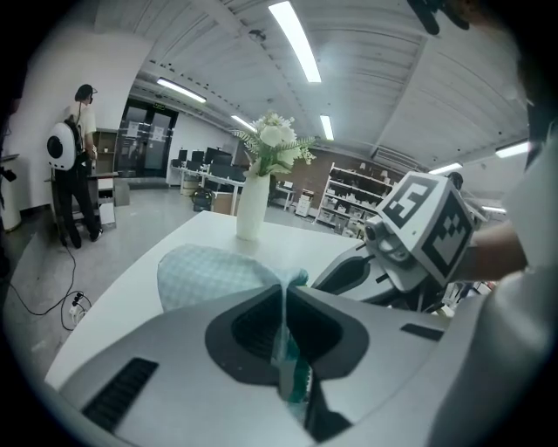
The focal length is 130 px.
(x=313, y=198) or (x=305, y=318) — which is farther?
(x=313, y=198)

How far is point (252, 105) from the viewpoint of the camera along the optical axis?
2.854m

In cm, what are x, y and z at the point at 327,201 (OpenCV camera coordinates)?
(146.4, -69.2, 404.7)

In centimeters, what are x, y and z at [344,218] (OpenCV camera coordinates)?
(193.7, -12.8, 380.3)

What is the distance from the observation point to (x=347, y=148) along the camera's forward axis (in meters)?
3.895

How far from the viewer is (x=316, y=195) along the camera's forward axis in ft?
14.322

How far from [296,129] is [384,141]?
8.793 feet

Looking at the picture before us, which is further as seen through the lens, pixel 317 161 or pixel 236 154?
pixel 236 154

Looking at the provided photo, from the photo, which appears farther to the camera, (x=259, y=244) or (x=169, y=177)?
(x=169, y=177)

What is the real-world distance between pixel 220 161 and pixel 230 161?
250 millimetres

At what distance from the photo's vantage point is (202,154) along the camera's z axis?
283.1 centimetres

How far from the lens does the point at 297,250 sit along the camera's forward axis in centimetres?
38.2

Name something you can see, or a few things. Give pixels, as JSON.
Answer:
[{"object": "teal fabric", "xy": [292, 367]}]

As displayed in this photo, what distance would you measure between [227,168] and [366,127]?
3362mm

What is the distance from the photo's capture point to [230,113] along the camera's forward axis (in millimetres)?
3122

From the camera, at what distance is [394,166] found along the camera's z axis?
3310 mm

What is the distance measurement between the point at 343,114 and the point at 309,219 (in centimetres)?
310.9

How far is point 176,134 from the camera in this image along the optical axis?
3114 mm
